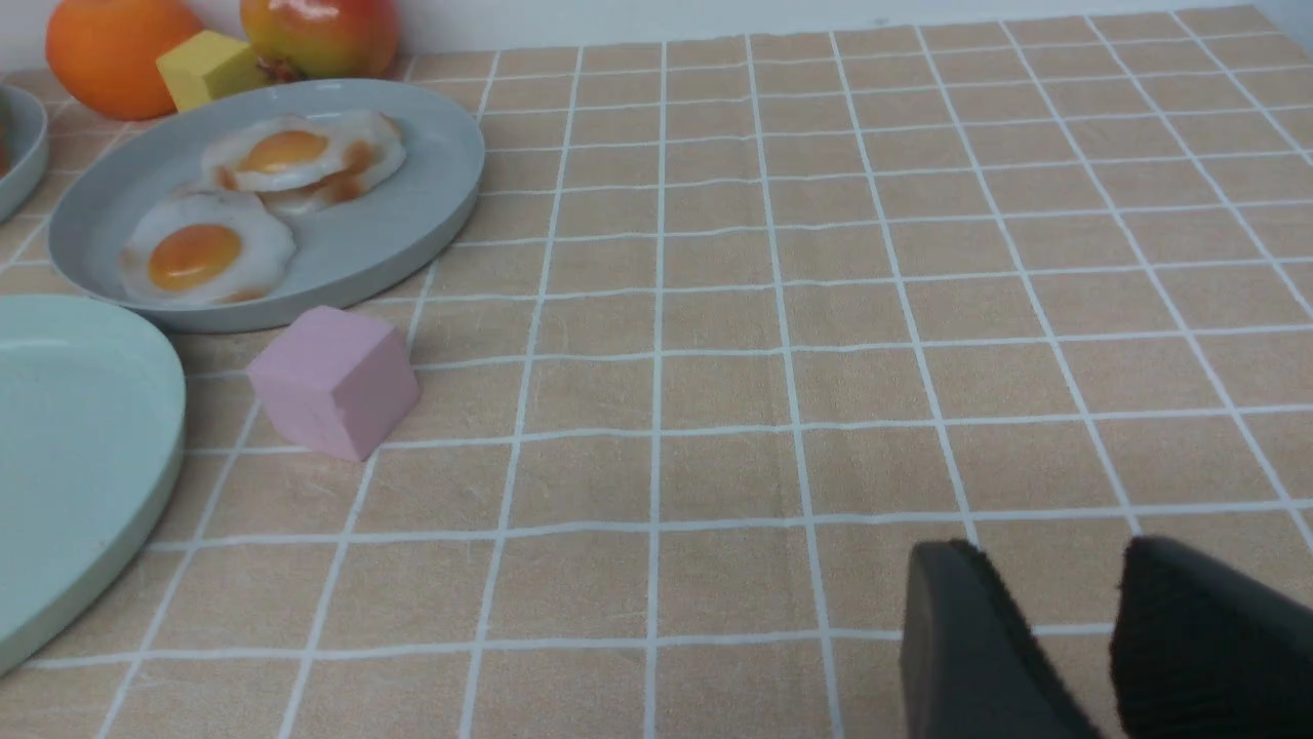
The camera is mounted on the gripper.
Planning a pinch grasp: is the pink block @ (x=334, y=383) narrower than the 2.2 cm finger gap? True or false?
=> false
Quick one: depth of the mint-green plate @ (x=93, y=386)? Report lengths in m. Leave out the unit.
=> 0.345
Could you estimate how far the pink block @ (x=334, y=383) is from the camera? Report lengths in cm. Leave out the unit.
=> 29.4
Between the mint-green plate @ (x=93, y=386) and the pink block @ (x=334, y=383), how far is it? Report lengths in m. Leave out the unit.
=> 0.119
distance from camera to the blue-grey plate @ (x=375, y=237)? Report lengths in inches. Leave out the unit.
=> 16.0
